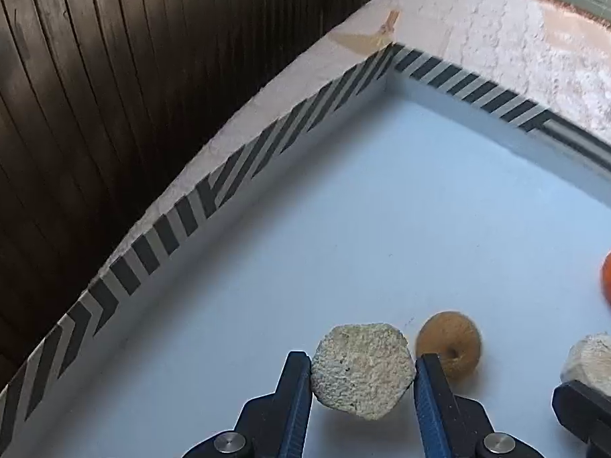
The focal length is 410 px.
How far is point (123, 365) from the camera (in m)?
0.138
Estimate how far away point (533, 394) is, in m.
0.149
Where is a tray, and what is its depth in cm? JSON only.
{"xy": [206, 193], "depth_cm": 14.9}
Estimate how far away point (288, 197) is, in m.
0.188
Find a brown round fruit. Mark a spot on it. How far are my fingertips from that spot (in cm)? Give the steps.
Where the fingertips would meet: at (359, 377), depth ≈ 13.1 cm
Brown round fruit: at (451, 344), depth ≈ 13.8 cm
Forward = object depth − fingertip depth = 13.8 − 13.1 = 0.7 cm
Right of the fingertips ≈ 3.1 cm
Down from the fingertips ≈ -0.9 cm
Straight-line distance = √(forward² + right² + down²) = √(0.7² + 3.1² + (-0.9)²) = 3.3 cm
